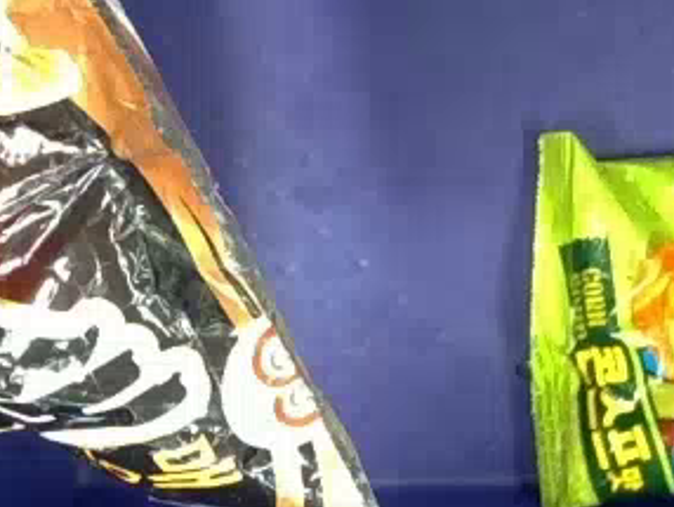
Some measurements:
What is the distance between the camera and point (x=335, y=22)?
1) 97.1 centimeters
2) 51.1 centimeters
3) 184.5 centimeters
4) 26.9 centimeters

4

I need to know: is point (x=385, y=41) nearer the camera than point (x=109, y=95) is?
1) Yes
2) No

2

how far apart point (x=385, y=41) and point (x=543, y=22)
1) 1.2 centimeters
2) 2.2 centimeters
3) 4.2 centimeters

3

